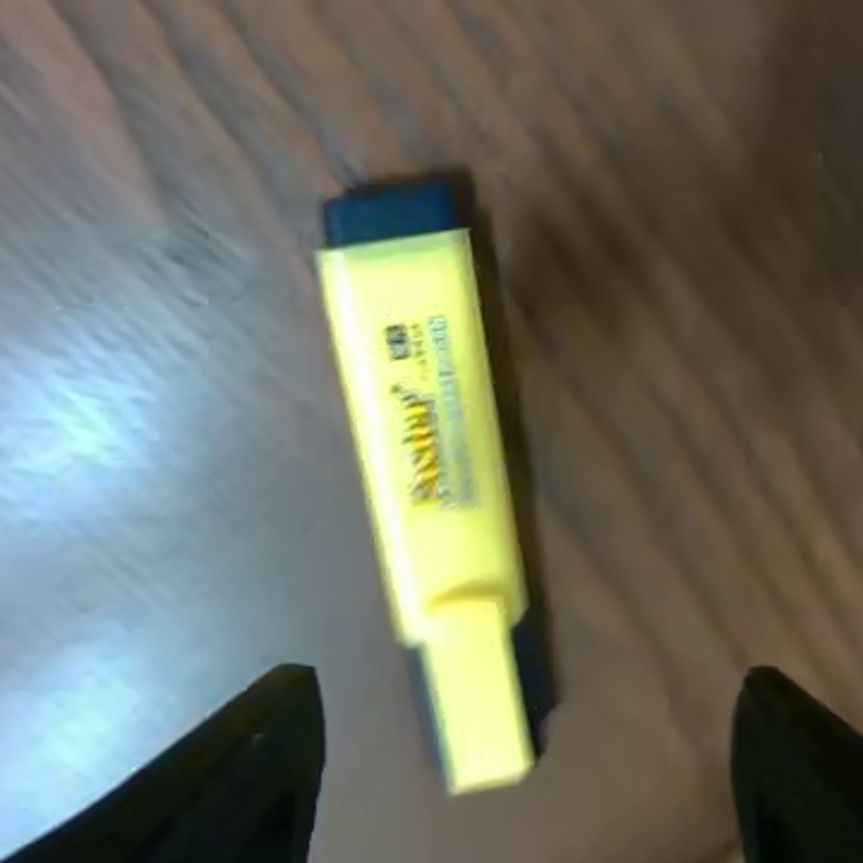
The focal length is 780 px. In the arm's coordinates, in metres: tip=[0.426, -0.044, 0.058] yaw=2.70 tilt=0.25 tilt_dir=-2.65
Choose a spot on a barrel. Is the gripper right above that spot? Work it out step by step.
Barrel: pixel (427, 456)
Where the gripper would land: (474, 546)
Gap right in the image ≈ -0.009 m
Gap up in the image ≈ 0.017 m
Image right, in the arm's axes = (cos(yaw), sin(yaw)) = (cos(2.70), sin(2.70)) = (-0.904, 0.427)
Image up, in the arm's axes = (-sin(yaw), cos(yaw)) = (-0.427, -0.904)
Move = gap right · image right + gap up · image up = -0.009 · (-0.904, 0.427) + 0.017 · (-0.427, -0.904) = (0.001, -0.019) m
Goal = tip + move = (0.426, -0.044) + (0.001, -0.019) = (0.427, -0.063) m
Distance to move = √(0.001² + (-0.019)²) = 0.019 m
Lined up (within 0.02 m)? 0.019 < 0.02, so yes
